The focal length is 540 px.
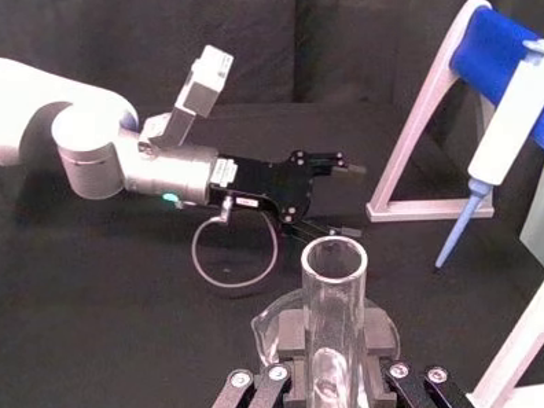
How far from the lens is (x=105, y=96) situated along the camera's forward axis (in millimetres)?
538

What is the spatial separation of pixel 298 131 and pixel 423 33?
28.5cm

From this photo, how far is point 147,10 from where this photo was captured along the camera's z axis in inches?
32.82

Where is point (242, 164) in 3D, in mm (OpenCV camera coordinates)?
(-29, -40, 532)

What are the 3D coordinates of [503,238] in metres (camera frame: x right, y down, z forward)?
(0.285, 0.042, 0.661)

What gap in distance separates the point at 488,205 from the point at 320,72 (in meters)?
0.40

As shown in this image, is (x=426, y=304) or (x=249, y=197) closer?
(x=249, y=197)

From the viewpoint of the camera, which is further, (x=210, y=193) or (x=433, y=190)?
(x=433, y=190)

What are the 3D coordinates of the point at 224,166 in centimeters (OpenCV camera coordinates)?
(-4.6, -3.7, 52.7)

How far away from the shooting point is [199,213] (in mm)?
669

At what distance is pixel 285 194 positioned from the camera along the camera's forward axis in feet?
1.69

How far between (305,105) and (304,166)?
429 millimetres

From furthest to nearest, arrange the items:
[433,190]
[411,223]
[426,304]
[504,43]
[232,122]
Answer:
1. [232,122]
2. [433,190]
3. [411,223]
4. [426,304]
5. [504,43]

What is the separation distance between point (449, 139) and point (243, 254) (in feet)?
1.97

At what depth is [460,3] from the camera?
0.87 metres

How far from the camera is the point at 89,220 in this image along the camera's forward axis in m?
0.65

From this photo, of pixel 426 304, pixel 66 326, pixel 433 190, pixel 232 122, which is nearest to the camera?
pixel 66 326

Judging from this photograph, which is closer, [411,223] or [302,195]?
[302,195]

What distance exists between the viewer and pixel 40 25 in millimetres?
839

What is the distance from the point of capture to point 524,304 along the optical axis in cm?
57.1

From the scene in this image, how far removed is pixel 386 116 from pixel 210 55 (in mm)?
568

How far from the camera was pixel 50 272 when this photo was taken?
577 mm

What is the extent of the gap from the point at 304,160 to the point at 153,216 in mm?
221
